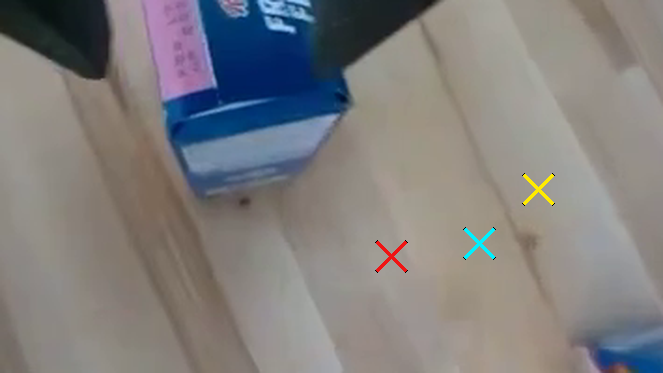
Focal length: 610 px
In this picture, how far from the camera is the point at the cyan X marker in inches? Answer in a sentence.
Looking through the camera, the point at the cyan X marker is about 10.5 in away.

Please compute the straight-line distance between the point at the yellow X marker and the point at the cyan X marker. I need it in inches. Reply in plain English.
Straight-line distance, the point at the yellow X marker to the point at the cyan X marker: 1.4 in.

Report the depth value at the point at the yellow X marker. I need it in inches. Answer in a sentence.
The point at the yellow X marker sits 10.8 in from the camera.

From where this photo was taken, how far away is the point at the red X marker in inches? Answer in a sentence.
The picture puts the point at the red X marker at a depth of 10.2 in.

